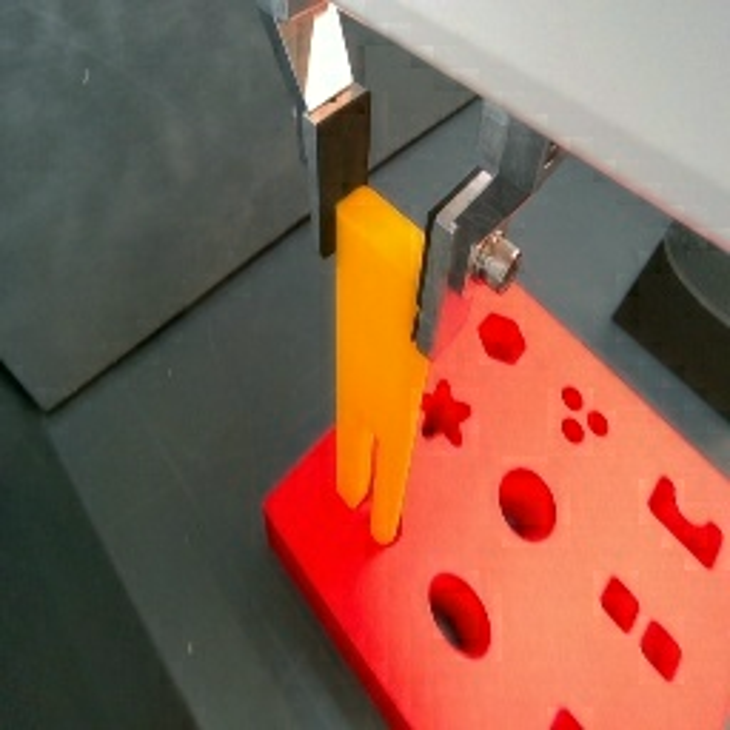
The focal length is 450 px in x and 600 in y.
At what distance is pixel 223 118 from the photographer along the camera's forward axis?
1.224ft

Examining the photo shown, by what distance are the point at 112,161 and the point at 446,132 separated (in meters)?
0.360

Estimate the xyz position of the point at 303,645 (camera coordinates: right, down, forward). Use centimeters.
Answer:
(-3.2, 12.7, 27.2)

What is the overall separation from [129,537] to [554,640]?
26.2cm

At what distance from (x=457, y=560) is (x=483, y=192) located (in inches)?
7.26

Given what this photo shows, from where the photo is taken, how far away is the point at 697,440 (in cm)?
36.5

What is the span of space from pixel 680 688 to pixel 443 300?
0.763 ft

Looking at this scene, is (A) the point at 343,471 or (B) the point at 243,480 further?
(B) the point at 243,480

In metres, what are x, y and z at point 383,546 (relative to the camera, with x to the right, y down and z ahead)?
(0.015, 0.076, 0.254)

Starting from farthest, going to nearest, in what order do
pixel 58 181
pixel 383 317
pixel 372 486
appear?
pixel 58 181, pixel 372 486, pixel 383 317

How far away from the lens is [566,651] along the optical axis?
0.237 m

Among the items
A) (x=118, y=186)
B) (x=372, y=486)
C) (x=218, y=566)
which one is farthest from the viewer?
(x=118, y=186)

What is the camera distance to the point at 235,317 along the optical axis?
1.237 ft

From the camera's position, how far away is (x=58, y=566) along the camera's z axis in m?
0.232

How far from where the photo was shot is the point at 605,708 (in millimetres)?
227

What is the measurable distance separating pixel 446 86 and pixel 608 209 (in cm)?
21.0

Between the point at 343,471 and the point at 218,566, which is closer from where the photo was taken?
the point at 343,471

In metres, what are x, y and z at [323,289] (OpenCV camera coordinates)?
(-0.029, -0.053, 0.399)

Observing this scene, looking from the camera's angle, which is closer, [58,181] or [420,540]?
[420,540]

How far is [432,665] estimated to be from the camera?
0.229 metres

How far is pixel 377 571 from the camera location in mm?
248

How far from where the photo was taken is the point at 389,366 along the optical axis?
0.165 metres

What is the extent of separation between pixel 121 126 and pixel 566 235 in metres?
0.416
